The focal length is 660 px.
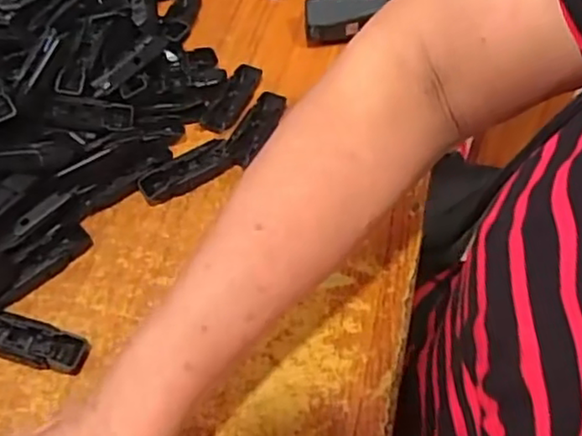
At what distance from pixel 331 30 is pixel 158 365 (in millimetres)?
320

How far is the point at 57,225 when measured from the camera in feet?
1.395

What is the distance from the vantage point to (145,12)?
48.0 cm

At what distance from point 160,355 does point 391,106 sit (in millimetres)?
152

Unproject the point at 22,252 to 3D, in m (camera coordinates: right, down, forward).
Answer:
(-0.164, 0.019, 0.415)

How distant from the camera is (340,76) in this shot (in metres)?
0.316

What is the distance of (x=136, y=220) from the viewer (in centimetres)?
44.6

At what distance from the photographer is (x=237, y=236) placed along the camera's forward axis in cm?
30.5

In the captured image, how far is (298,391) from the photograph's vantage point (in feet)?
1.258

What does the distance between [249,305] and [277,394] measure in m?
0.101

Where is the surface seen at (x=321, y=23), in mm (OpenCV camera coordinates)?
(24, -153, 507)

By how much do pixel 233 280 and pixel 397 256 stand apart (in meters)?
0.160

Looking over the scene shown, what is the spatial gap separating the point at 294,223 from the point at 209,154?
17.3 centimetres

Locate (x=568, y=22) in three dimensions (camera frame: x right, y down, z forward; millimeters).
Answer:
(101, -71, 232)

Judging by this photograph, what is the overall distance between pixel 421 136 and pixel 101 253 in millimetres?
222

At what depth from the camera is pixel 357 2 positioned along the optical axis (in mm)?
514

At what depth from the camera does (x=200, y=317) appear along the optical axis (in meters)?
0.295

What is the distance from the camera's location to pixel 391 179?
0.318 metres

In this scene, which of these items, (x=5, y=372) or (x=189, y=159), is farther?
(x=189, y=159)

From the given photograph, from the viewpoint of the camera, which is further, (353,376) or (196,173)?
(196,173)

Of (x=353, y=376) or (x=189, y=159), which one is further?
(x=189, y=159)
